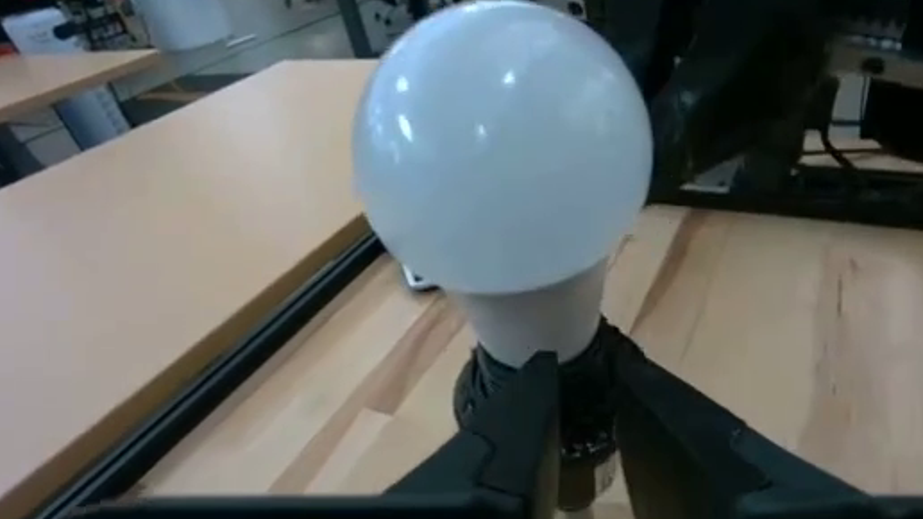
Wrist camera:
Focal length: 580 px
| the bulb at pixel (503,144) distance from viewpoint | 84 millimeters |
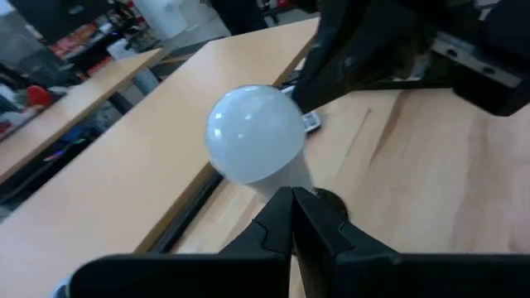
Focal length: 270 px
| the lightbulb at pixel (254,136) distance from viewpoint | 130 millimeters |
